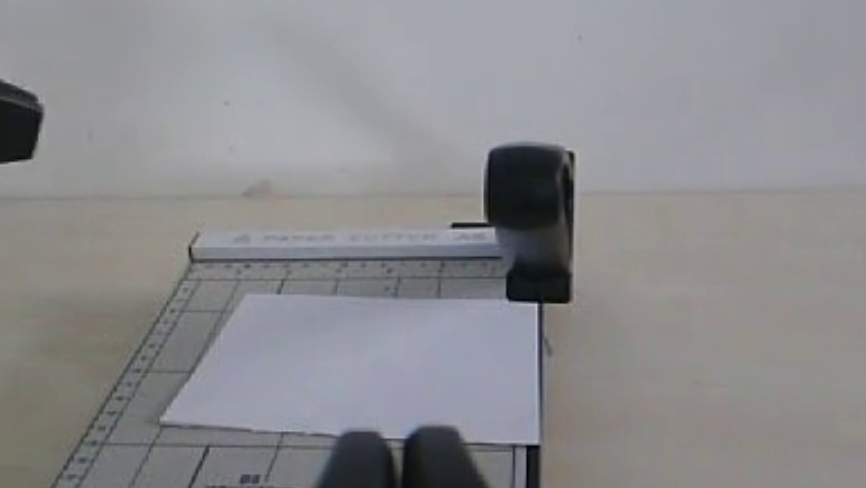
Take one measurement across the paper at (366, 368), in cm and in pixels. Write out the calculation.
True size ≈ 14.5 cm
Edge pixels: (198, 365), (539, 373)
Size in pixels = √((539 − 198)² + (373 − 365)²) = 341 px
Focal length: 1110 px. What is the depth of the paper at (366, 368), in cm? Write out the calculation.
Depth = focal length × true size ÷ size in pixels = 1110 × 14.5 ÷ 341 = 47.2 cm
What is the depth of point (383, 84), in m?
0.68
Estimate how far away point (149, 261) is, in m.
0.65
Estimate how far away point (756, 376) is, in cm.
50.1
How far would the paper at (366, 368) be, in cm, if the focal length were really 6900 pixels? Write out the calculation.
Depth = focal length × true size ÷ size in pixels = 6900 × 14.5 ÷ 341 = 293.4 cm
